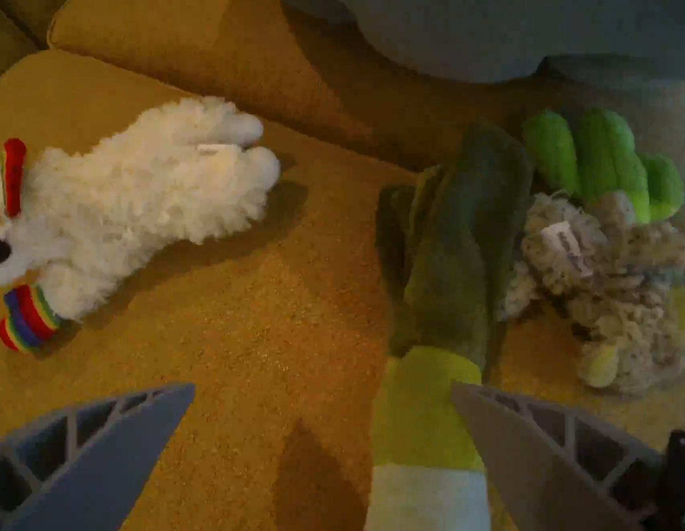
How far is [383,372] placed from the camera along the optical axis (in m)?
0.170

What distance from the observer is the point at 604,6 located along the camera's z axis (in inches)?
4.78

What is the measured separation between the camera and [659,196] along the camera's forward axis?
21.2 centimetres

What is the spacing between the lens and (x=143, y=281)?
0.194 m

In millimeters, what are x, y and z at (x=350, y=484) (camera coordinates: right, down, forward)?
(4, 87, 149)

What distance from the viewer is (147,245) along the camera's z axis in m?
0.182

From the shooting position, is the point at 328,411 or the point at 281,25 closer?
the point at 328,411

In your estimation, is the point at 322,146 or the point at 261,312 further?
the point at 322,146

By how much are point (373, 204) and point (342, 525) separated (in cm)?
15.8

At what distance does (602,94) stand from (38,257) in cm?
34.8

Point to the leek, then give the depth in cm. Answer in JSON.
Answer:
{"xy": [424, 495], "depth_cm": 10.8}

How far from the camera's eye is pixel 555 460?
6.7cm

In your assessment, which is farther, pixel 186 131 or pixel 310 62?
pixel 310 62

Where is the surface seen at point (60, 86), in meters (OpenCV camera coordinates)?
(-0.247, -0.160, 0.302)

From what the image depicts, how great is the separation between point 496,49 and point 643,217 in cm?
12.4

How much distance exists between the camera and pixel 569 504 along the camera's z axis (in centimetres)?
6.1

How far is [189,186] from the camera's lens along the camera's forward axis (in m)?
0.176

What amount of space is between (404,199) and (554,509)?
0.144 m
